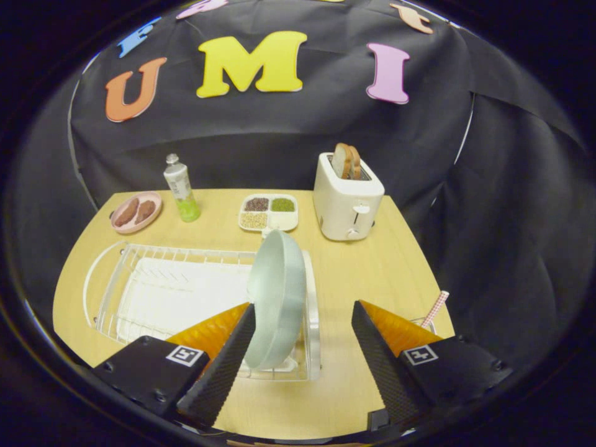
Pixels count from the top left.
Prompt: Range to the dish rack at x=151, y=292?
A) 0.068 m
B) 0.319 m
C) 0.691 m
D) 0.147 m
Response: B

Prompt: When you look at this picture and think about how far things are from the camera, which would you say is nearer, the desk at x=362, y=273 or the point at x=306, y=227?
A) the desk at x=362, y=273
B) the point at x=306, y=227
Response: A

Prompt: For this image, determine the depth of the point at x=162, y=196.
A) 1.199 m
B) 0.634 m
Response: B

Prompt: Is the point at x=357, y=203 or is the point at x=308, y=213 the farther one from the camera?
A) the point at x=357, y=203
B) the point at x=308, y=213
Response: B

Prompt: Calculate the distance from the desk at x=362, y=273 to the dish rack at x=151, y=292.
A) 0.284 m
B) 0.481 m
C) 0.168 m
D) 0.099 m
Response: B

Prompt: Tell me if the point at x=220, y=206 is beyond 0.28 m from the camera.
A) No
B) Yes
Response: B

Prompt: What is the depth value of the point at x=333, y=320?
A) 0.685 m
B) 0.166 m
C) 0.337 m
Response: C

